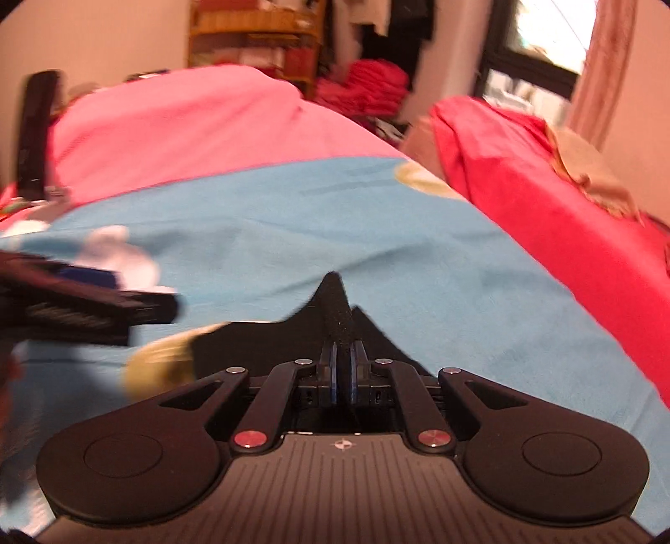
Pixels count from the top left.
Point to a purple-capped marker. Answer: not in the image
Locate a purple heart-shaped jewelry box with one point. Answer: can't see any purple heart-shaped jewelry box
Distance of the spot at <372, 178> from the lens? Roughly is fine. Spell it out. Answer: thirty-eight centimetres
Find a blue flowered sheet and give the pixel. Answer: <318, 226>
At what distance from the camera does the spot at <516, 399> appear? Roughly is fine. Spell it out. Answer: seven centimetres
